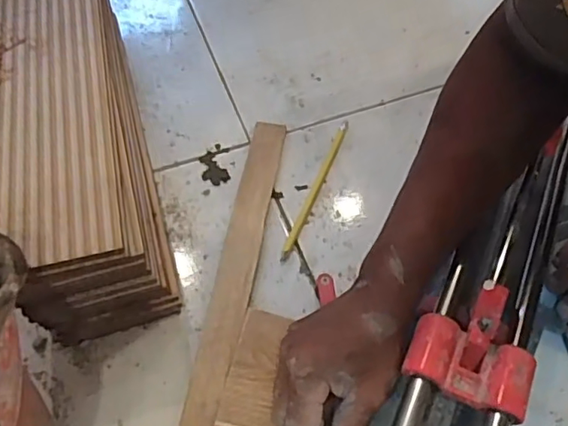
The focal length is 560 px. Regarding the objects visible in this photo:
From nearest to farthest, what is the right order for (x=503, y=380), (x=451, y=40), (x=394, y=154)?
(x=503, y=380) → (x=394, y=154) → (x=451, y=40)

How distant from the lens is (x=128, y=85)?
56.9 centimetres

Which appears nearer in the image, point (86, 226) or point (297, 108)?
point (86, 226)

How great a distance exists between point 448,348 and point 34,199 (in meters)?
0.317

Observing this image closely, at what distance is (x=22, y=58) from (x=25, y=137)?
0.288ft

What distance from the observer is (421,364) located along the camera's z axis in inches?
15.29

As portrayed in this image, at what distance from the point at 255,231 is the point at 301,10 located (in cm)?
36.1

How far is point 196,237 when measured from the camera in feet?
1.806

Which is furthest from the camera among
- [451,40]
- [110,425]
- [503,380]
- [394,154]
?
[451,40]

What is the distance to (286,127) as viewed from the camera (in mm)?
625

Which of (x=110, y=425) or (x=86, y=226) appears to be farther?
(x=110, y=425)

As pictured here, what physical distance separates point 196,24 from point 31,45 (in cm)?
26.2

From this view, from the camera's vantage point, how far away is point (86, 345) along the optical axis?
0.496 meters

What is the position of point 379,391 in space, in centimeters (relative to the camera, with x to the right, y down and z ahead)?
(6.8, 12.5, 39.7)

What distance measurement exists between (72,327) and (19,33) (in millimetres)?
266

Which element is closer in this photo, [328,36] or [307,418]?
[307,418]

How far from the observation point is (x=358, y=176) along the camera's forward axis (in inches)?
22.93

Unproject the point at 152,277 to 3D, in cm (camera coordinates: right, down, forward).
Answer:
(-10.2, 5.0, 44.8)

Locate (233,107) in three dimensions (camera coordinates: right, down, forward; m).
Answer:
(-0.057, -0.121, 0.641)

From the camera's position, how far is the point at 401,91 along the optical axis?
652 mm

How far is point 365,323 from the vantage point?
40.0cm

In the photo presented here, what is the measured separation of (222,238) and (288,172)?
0.338 ft

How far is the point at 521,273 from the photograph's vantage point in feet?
1.386
